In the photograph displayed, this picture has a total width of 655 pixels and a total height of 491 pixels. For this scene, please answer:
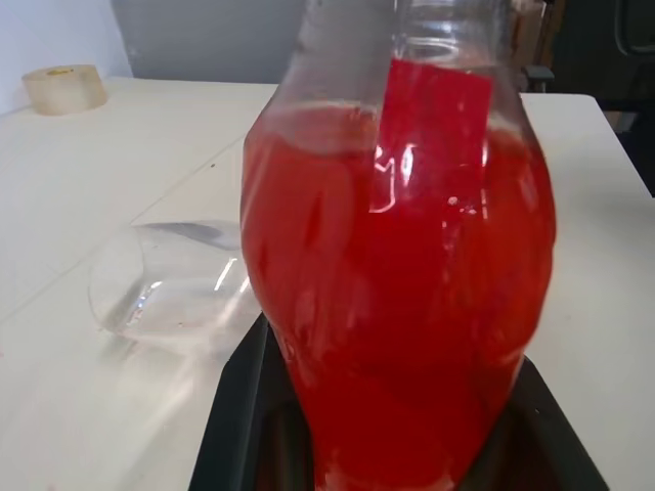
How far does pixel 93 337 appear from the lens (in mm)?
226

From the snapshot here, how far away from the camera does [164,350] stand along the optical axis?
0.215m

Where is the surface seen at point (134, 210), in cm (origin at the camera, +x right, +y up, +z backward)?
(-16.2, 3.1, -33.8)

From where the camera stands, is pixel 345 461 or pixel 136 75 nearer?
pixel 345 461

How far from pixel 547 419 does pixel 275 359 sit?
4.3 centimetres

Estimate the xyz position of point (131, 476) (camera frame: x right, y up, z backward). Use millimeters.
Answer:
(-81, -95, -165)

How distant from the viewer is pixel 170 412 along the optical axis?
0.188 meters

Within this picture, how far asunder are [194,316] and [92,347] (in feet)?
0.192

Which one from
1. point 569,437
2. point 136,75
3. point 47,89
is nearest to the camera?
point 569,437

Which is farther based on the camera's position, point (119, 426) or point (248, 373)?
point (119, 426)

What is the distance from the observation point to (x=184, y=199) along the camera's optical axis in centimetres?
34.7

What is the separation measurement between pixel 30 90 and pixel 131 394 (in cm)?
54.5

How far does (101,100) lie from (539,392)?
69.6cm

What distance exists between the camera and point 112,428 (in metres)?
0.183

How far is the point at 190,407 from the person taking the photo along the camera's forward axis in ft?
0.620

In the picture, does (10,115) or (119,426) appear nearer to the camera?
(119,426)

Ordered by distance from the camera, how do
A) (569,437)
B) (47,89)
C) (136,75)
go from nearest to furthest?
1. (569,437)
2. (47,89)
3. (136,75)

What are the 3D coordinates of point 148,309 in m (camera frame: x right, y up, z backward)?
(-0.102, -0.035, -0.228)

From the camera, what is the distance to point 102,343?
0.223 metres

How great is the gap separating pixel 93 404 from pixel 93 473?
3.6cm

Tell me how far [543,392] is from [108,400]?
0.653 ft

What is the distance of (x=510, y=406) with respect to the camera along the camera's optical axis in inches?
2.49

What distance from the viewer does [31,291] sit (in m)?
0.262
